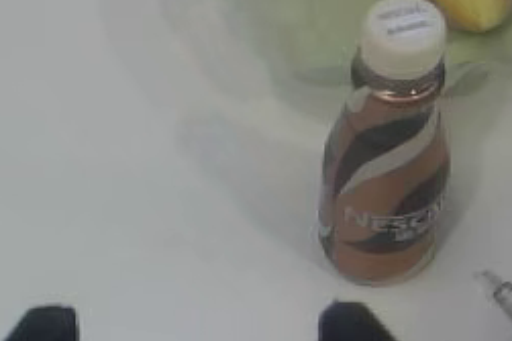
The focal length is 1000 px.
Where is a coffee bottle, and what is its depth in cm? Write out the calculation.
Pixel: (386, 145)
Edge pixels: (329, 135), (445, 144)
Apparent size = √((445 - 329)² + (144 - 135)²) = 116 px
True size ≈ 4.9 cm
Distance = focal length × true size / apparent size = 1000 × 4.9 / 116 = 42.2 cm
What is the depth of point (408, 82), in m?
0.39
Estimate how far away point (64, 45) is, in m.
0.61
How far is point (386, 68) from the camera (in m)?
0.39
